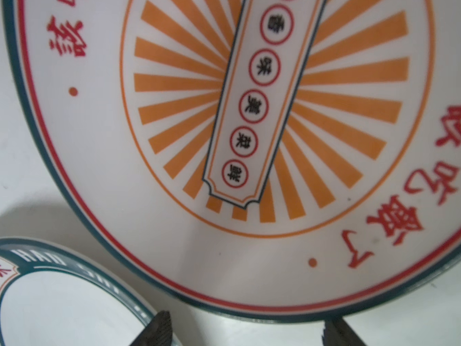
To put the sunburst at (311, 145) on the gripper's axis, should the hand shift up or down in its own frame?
Up.
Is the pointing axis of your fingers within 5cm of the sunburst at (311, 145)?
Nope.
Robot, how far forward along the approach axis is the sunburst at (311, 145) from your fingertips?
2.2cm.
